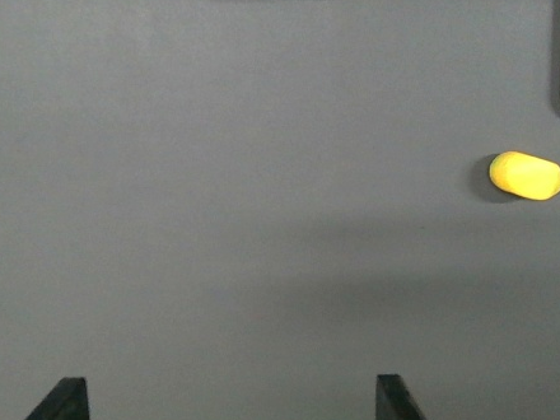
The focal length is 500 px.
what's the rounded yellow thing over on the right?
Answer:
a smooth yellow object, maybe a toy fruit
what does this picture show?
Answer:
a smooth yellow object sits on a plain grey surface, with two dark gripper tips poking in at the bottom edge.
Estimate the true distance between the yellow fruit located at (527, 177) and the surface at (96, 54). Roughly is fine.
Answer:
Straight line: 498 millimeters.
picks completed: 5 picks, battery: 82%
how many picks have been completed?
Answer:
5 picks have been completed.
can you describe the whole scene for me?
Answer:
it's a mostly empty grey surface seen from a gripper's camera, with soft shadows across it. a smooth, rounded yellow object lies near the right edge, and two dark gripper fingers show at the bottom.
How far away from the viewer does the surface at (317, 316) sit? Roughly is fine.
Answer:
About 637 millimeters.
